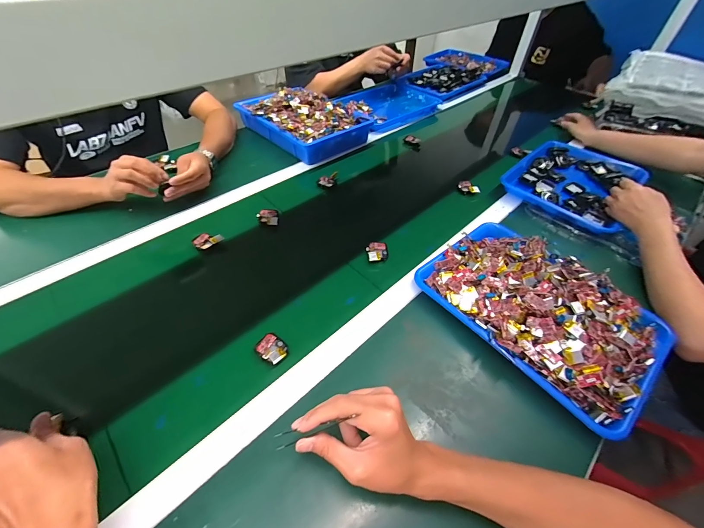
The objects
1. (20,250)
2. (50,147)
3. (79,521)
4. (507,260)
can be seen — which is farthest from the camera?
(50,147)

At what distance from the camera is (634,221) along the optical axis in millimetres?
603

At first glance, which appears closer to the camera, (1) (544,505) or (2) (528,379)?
(1) (544,505)

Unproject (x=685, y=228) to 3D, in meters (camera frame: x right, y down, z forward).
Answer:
(0.718, -0.078, 0.669)

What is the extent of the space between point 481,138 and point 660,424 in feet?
4.601

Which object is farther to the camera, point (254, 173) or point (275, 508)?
point (254, 173)

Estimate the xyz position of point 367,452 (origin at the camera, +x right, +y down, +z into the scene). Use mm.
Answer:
(15, 177, 293)

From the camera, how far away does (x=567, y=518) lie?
0.290 m

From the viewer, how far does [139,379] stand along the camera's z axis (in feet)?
2.660

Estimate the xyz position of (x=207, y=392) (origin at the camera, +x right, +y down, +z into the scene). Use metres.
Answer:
(-0.194, 0.173, 0.418)

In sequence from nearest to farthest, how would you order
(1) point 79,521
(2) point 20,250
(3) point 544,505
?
(1) point 79,521, (3) point 544,505, (2) point 20,250

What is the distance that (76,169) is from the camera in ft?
2.648

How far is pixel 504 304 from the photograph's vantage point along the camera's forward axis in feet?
1.500

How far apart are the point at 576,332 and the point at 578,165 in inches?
24.01

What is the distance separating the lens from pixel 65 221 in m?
0.661

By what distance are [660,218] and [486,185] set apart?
31.2 centimetres

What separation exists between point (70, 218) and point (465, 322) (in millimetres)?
821

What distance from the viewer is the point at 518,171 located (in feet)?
2.526

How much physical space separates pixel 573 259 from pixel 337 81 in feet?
3.180

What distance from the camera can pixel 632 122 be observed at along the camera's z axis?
2.860 feet

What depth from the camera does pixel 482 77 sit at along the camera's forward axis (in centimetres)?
126.9

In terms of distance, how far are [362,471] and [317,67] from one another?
1205 mm
